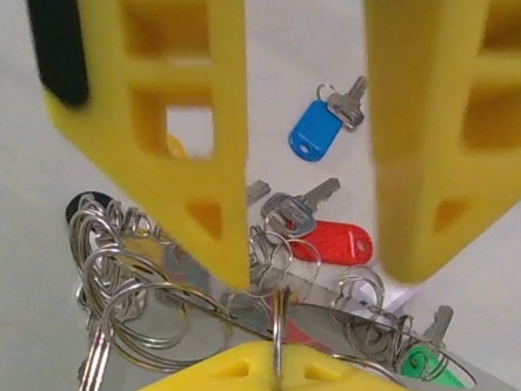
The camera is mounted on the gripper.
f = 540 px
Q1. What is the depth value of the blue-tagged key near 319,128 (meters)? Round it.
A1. It's roughly 0.30 m from the lens.

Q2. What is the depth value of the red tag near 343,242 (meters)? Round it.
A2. It's roughly 0.26 m from the lens.

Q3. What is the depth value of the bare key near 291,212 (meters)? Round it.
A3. It's roughly 0.26 m from the lens.

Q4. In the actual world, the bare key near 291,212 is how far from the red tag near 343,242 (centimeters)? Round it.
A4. About 3 cm, straight-line.

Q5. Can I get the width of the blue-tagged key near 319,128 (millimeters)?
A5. Somewhere near 22 mm.

